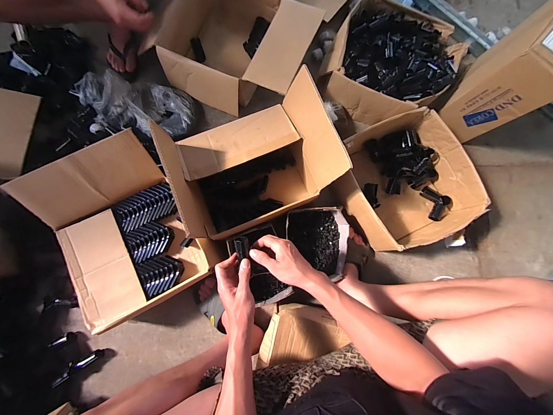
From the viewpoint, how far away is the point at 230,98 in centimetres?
70.9

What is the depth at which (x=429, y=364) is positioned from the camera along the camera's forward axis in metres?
0.348

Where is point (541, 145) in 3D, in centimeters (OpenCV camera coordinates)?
(87.3, -20.3, 77.6)

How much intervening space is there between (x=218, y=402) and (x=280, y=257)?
10.38 inches

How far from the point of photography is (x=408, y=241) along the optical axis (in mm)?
681

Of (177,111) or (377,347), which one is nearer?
(377,347)

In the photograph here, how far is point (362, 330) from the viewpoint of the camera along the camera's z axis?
397mm

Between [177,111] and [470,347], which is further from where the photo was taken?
[177,111]

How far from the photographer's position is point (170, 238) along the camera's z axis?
24.80 inches

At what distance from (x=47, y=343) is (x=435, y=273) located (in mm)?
1125

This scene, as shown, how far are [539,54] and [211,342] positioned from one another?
104.3 centimetres

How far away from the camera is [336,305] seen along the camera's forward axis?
416 mm

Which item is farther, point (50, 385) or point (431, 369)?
point (50, 385)

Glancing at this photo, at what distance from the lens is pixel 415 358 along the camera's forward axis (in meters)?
0.357

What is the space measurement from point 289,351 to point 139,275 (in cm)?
41.8

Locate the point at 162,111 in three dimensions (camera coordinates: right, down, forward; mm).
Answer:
(-380, -321, 785)

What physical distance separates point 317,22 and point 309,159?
0.414 metres

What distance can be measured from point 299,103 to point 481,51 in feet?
2.399

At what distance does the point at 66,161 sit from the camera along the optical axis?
1.736ft

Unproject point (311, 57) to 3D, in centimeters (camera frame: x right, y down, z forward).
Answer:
(12.3, -52.1, 82.1)

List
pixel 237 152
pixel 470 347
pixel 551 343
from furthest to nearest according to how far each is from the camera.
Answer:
pixel 237 152
pixel 470 347
pixel 551 343

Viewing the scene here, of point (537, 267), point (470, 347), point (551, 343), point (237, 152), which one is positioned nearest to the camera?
point (551, 343)

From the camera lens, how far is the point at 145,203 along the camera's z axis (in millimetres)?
637
